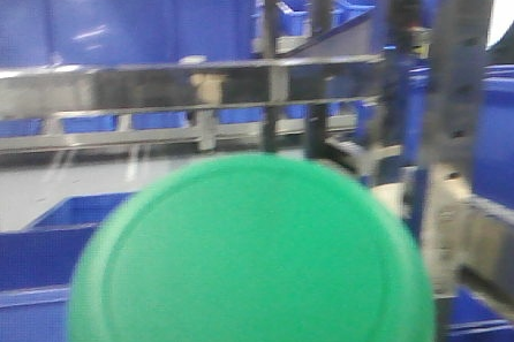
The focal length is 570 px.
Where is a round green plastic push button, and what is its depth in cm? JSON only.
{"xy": [254, 320], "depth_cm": 7.1}
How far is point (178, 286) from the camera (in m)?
0.073
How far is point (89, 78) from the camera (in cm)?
52.4
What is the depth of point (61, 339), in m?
0.645
